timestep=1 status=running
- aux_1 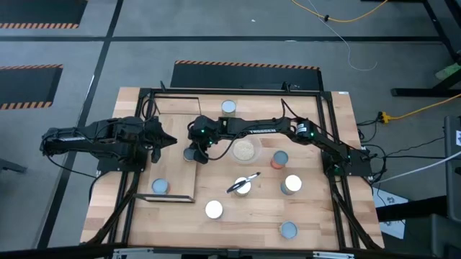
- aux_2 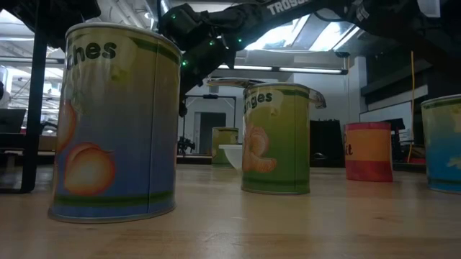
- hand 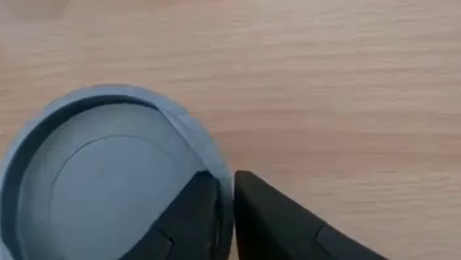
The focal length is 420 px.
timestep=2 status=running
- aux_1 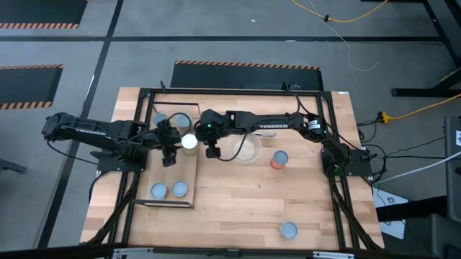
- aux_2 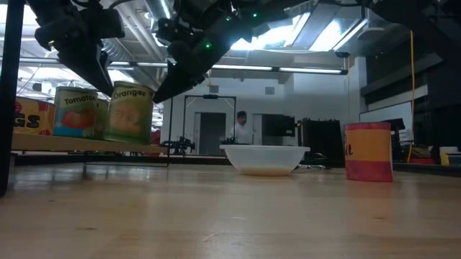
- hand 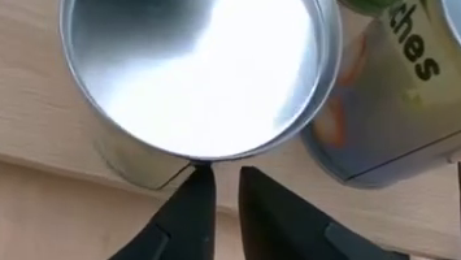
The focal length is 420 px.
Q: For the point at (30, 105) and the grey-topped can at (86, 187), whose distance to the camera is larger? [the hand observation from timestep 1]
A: The point at (30, 105) lies farther out.
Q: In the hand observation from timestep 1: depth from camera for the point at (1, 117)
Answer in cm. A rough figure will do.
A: The point at (1, 117) sits about 17 centimetres away.
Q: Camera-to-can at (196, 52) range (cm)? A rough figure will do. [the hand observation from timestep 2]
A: Looks like 10 centimetres.
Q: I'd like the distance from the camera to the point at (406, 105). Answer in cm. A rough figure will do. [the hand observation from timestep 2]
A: The point at (406, 105) sits about 15 centimetres away.
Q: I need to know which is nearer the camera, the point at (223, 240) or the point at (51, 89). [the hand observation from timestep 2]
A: The point at (51, 89) is nearer the lens.
